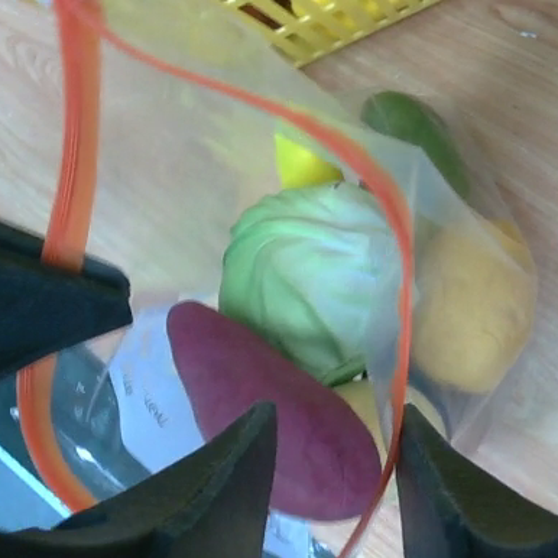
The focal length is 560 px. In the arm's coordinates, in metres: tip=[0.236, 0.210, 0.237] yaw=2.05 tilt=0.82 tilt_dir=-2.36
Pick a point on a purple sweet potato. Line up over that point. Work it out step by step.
Purple sweet potato: at (328, 469)
Where the gripper would land: (419, 365)
Error right in the image ≈ -0.011 m
Error up in the image ≈ -0.023 m
Image right, in the arm's axes = (cos(yaw), sin(yaw)) = (cos(2.05), sin(2.05)) = (-0.461, 0.887)
Image up, in the arm's axes = (-sin(yaw), cos(yaw)) = (-0.887, -0.461)
Move = error right * image right + error up * image up = -0.011 * (-0.461, 0.887) + (-0.023) * (-0.887, -0.461) = (0.025, 0.001) m
Target = tip + move = (0.236, 0.210) + (0.025, 0.001) = (0.261, 0.211) m
Length of the move = sqrt(0.025^2 + 0.001^2) = 0.025 m
Lined up to begin with (within 0.02 m)? 0.025 >= 0.02, so no
